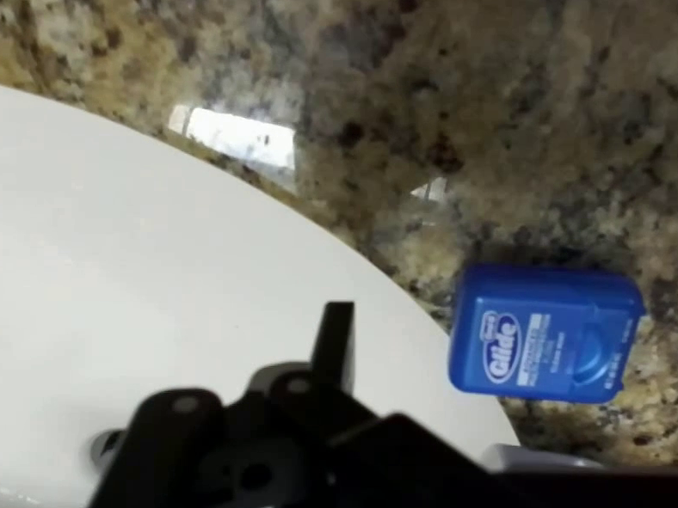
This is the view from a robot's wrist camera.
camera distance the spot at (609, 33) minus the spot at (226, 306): -5.9 cm
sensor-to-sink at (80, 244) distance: 20.0 cm
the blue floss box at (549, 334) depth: 17.1 cm
